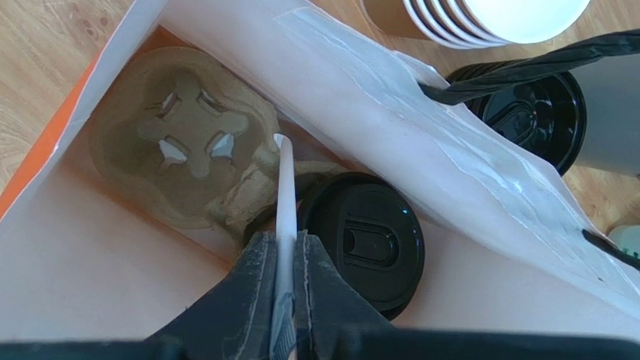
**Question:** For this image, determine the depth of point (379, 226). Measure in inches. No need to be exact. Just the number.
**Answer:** 12

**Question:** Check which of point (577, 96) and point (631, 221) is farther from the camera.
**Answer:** point (631, 221)

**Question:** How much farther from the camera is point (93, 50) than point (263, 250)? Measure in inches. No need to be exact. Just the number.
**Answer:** 8

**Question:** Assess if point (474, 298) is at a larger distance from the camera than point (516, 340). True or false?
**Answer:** true

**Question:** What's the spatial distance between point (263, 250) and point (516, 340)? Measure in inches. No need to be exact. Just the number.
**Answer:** 4

